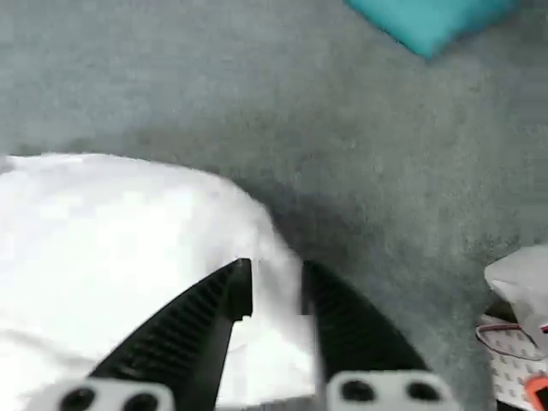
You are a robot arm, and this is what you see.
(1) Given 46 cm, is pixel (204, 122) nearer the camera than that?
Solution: Yes
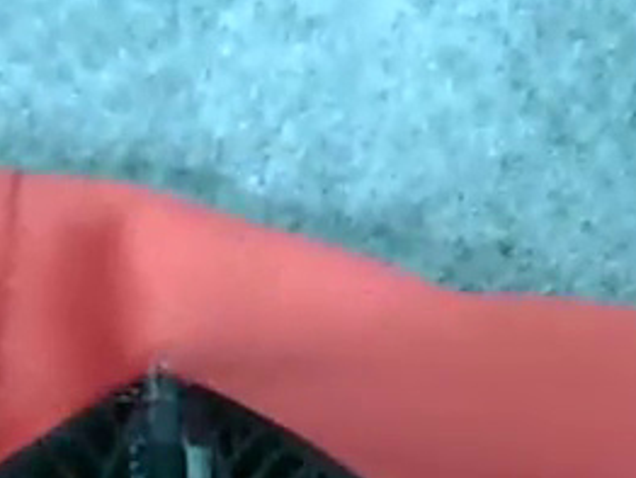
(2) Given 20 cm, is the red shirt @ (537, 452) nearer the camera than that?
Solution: Yes
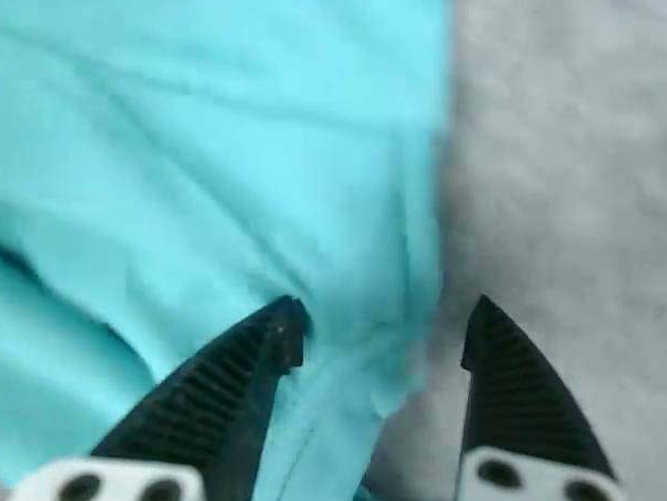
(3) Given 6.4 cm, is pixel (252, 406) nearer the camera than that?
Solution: No
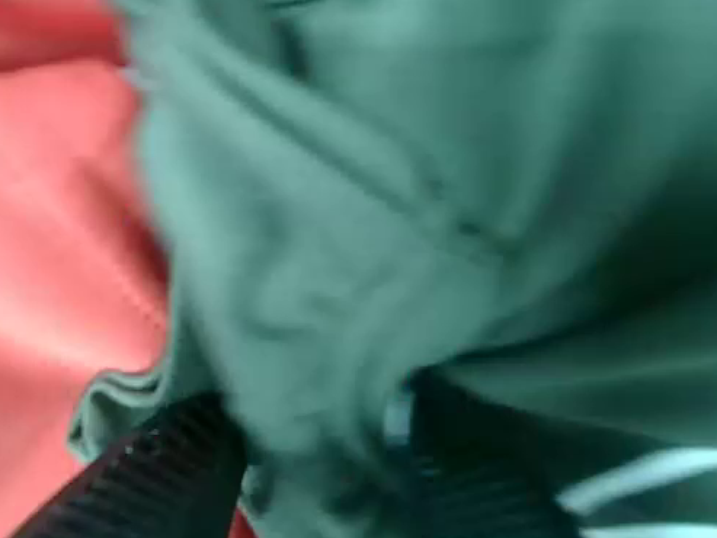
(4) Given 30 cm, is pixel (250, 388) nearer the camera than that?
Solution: Yes
